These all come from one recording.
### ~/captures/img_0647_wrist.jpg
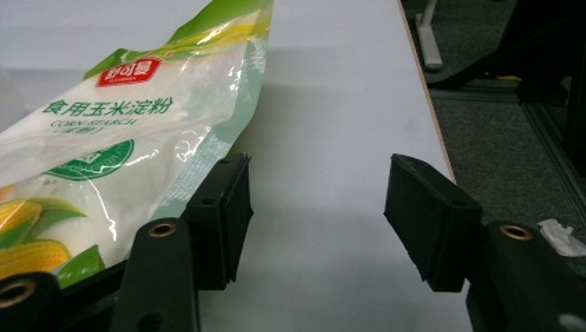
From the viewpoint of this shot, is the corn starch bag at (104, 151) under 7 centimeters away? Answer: no
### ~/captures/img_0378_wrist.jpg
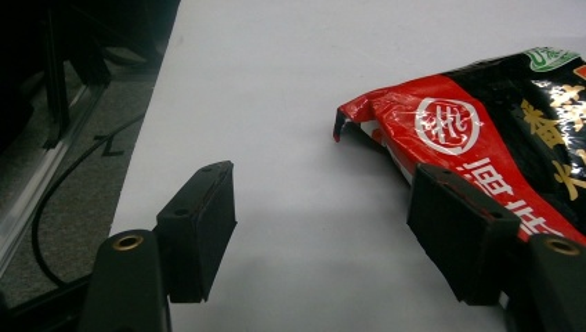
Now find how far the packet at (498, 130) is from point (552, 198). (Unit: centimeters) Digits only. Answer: 3
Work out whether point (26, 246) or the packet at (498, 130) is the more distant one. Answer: point (26, 246)
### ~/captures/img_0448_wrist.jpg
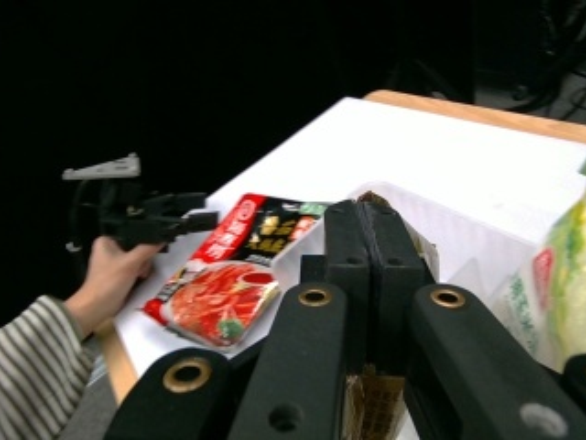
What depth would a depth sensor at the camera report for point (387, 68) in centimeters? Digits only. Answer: 158
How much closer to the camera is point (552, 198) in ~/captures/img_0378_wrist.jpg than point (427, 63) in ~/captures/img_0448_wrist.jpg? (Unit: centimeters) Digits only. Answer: 142
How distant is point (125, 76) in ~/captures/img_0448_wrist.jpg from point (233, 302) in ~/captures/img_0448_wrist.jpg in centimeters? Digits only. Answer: 87
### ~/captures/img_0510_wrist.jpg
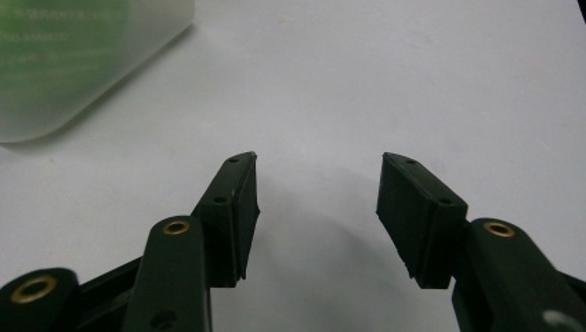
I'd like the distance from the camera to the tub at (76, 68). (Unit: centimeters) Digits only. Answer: 12
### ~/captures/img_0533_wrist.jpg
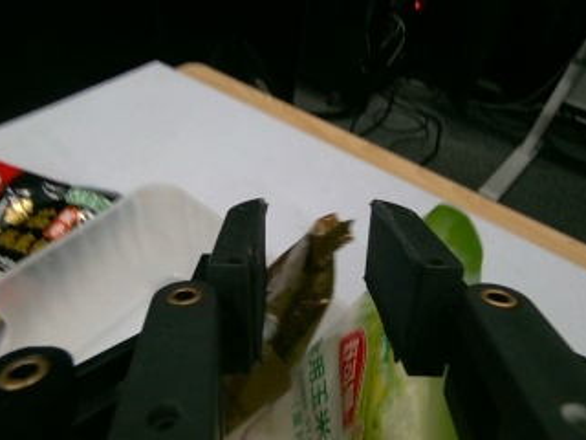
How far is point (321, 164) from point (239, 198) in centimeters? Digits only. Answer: 10
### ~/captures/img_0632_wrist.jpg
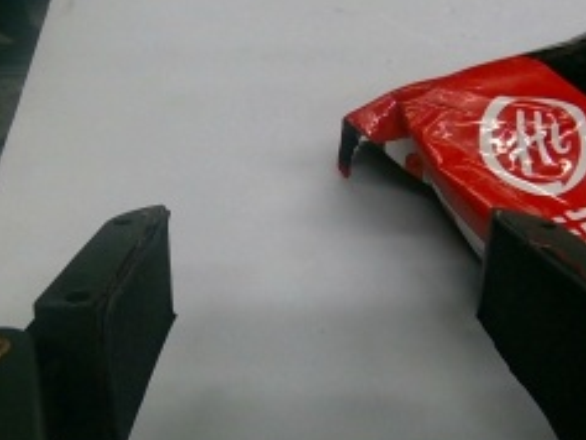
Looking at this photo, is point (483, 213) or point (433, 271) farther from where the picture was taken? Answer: point (433, 271)
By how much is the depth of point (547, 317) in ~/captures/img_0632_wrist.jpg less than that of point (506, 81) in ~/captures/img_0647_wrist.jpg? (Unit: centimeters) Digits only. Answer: 104
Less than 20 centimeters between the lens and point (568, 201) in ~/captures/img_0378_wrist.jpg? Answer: yes
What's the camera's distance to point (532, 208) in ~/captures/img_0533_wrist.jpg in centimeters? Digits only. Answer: 135
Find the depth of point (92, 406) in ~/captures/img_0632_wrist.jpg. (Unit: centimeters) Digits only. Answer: 7
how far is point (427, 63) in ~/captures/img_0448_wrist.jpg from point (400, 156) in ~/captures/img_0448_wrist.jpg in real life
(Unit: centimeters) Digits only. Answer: 122
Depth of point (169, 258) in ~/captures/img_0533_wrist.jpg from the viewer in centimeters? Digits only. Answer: 31
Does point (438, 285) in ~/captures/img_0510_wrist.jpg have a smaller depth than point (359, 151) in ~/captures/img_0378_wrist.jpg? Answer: yes
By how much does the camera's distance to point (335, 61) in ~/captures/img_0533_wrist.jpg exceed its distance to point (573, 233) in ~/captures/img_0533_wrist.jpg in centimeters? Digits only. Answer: 33
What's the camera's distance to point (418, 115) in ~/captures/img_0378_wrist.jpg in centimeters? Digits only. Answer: 13
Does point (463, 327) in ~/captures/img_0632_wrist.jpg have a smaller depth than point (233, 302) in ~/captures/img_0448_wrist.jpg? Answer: yes
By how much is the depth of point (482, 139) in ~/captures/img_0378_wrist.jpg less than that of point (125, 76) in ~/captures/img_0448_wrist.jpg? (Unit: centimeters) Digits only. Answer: 92
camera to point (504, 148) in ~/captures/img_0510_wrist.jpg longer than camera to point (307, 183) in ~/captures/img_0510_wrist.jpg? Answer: yes
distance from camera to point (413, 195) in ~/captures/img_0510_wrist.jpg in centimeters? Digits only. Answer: 8
